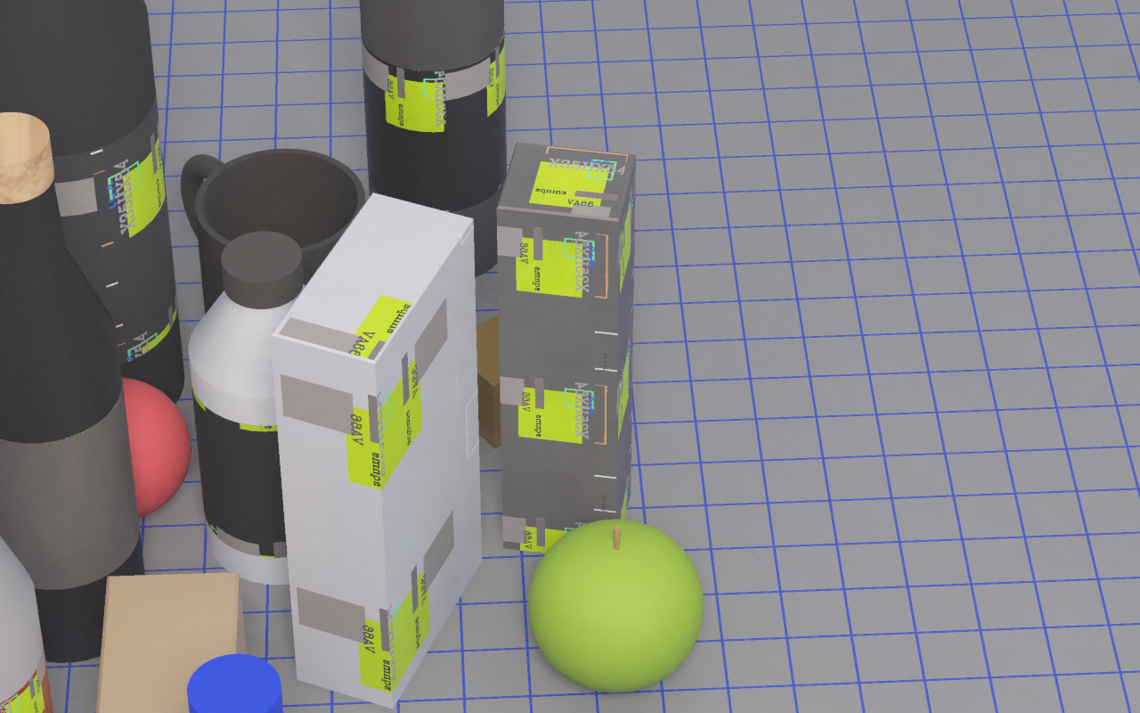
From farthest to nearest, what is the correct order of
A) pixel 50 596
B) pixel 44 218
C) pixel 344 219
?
pixel 344 219, pixel 50 596, pixel 44 218

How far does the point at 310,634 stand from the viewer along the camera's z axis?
1278 mm

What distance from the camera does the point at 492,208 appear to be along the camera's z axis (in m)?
1.463

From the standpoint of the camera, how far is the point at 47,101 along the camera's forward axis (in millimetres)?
1282

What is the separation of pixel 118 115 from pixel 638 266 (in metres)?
0.279

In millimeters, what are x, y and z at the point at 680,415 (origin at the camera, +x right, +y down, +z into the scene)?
(46, 25, 1411)

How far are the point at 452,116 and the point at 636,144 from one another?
0.155m

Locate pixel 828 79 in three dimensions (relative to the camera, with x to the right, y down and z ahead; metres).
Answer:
(0.121, -0.129, 1.586)

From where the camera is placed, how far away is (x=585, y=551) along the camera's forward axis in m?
1.266

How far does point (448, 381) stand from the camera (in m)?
1.251

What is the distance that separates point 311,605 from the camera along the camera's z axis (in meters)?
1.267

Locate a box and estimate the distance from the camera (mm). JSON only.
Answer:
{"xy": [565, 340], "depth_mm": 1273}

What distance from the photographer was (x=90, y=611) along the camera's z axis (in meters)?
1.291

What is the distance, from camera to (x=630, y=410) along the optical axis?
133.9 cm

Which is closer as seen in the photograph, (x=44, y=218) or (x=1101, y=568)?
(x=44, y=218)

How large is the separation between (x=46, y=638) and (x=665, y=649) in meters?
0.238

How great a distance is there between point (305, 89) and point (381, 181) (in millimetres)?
145

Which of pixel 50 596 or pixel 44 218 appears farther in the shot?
pixel 50 596
